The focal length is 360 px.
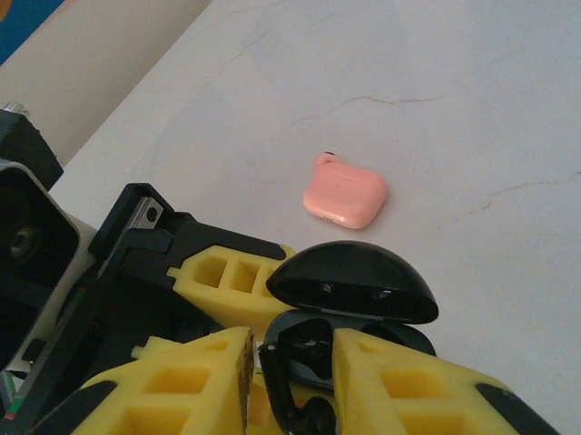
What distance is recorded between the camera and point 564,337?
174 mm

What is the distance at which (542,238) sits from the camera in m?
0.200

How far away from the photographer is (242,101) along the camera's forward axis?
1.336 feet

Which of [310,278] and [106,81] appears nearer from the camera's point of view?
[310,278]

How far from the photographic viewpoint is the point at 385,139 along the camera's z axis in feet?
0.941

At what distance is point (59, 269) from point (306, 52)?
37.1 cm

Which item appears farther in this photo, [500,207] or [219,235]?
[500,207]

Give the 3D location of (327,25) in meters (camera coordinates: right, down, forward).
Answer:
(0.044, -0.221, 0.407)

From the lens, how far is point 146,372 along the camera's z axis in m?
0.067

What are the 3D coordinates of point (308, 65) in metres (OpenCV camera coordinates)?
(0.021, -0.164, 0.384)

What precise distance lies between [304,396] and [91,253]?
91mm

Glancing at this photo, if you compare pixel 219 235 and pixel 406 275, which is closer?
pixel 406 275

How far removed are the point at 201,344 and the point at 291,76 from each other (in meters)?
0.360

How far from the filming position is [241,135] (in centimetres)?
37.6

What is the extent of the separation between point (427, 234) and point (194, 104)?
0.343 metres

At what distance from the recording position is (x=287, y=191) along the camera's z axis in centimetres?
30.7

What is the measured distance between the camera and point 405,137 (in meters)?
0.279

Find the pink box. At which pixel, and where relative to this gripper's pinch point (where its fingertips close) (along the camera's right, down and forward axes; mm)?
(346, 195), offset (39, -49, 158)
